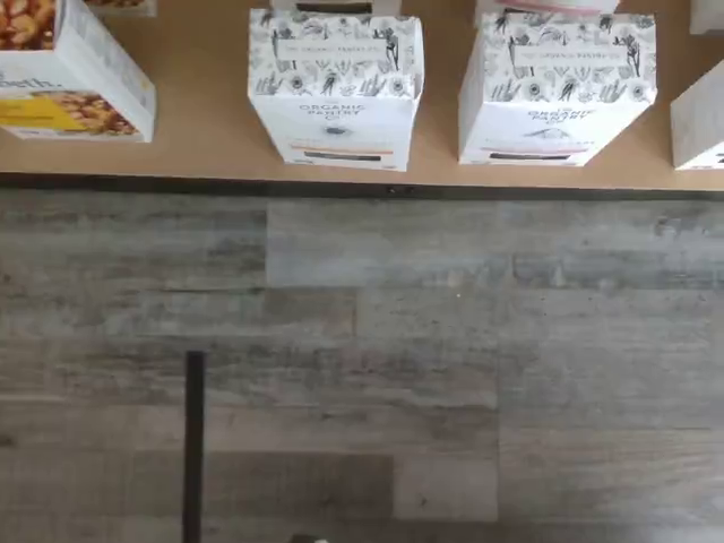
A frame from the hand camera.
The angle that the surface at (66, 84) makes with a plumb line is 2°.
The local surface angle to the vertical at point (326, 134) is 0°.
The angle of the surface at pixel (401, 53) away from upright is 79°.
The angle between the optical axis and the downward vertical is 6°.
